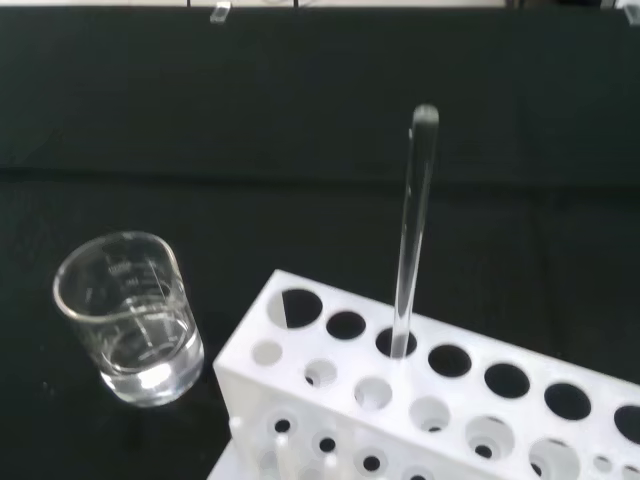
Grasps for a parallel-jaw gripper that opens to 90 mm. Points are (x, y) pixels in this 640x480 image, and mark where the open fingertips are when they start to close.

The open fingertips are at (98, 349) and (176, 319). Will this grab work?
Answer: No

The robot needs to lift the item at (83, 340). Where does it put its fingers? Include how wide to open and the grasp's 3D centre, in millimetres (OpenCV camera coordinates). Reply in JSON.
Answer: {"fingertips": [[53, 336], [198, 272]], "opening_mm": 89, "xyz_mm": [-117, 38, 369]}

